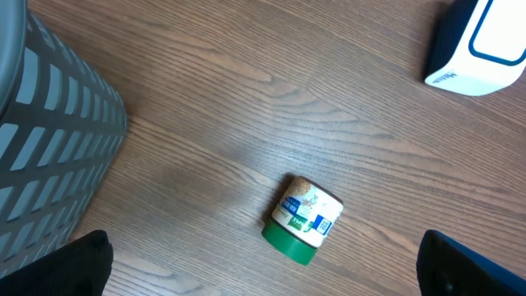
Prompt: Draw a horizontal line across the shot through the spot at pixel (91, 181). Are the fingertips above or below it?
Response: below

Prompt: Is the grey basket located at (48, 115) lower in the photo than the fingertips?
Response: no

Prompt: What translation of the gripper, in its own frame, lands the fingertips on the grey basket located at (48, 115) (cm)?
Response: left by 10.8 cm, up by 2.1 cm, forward by 7.3 cm

